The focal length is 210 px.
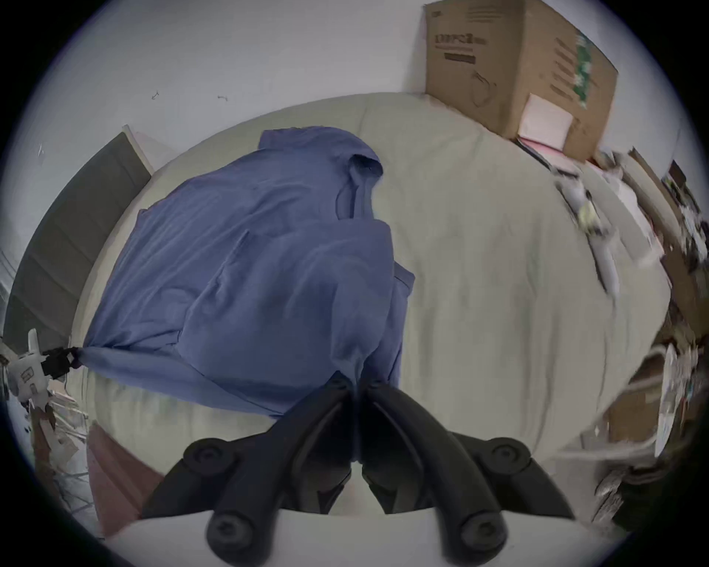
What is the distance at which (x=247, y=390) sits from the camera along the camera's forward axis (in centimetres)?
14.3

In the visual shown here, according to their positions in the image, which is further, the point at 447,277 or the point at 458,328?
the point at 447,277

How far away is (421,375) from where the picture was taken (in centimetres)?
14.6

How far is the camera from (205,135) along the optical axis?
691mm

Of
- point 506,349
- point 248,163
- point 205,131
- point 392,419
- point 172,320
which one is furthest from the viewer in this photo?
point 205,131

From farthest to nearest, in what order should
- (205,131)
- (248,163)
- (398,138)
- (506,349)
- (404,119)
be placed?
(205,131)
(404,119)
(398,138)
(248,163)
(506,349)

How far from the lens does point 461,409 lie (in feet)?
0.420

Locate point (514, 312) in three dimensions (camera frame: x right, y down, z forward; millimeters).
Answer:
(151, 27, 160)

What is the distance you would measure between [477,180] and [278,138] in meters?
0.352

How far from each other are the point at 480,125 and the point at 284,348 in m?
0.692

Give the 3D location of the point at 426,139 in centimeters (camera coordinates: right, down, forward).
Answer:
(14.4, -29.0, 34.1)

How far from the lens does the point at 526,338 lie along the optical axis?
5.74 inches

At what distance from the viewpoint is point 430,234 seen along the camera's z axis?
8.41 inches

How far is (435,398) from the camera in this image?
0.136m

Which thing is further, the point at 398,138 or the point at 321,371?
the point at 398,138

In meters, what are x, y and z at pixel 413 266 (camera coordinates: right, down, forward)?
(0.056, -0.017, 0.196)

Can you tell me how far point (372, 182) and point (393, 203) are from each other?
0.159ft

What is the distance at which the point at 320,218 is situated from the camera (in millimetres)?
227

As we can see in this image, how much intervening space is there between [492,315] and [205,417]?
0.284 metres

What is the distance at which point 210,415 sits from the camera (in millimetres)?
140

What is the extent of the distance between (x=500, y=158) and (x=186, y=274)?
0.562 m

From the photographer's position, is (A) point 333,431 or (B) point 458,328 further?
(B) point 458,328

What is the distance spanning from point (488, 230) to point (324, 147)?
0.880 ft
